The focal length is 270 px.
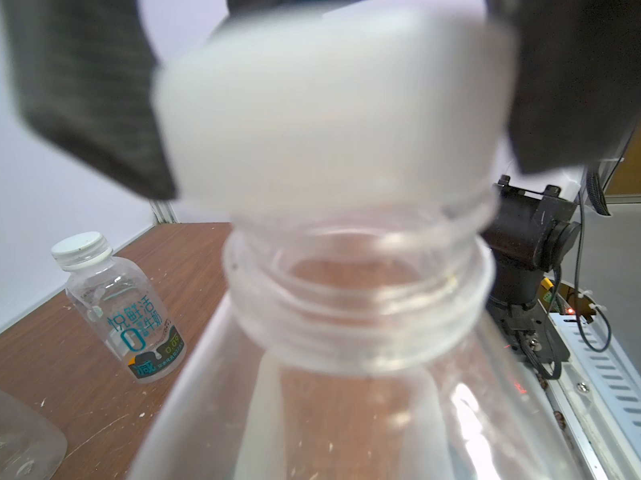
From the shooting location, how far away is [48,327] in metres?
0.437

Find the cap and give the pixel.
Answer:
(331, 104)

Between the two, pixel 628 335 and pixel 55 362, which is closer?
pixel 628 335

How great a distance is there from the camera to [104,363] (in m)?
0.355

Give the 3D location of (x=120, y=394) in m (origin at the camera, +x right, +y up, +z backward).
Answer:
(-0.224, -0.164, -0.312)

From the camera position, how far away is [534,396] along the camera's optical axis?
22.9 cm

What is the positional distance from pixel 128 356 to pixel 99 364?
0.337 feet

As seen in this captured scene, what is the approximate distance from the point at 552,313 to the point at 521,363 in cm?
9.2

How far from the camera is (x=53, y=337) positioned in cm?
41.6

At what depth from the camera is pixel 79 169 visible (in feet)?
1.833

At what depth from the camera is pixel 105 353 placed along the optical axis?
0.369 meters

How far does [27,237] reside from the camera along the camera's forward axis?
490 mm

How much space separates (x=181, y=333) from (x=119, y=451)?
5.39 inches

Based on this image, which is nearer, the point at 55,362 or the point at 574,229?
the point at 574,229

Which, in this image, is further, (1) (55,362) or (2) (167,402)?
(1) (55,362)

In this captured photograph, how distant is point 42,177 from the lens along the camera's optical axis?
50.7cm

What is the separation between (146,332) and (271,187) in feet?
0.916

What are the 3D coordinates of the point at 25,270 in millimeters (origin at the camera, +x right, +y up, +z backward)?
(-488, -48, -488)
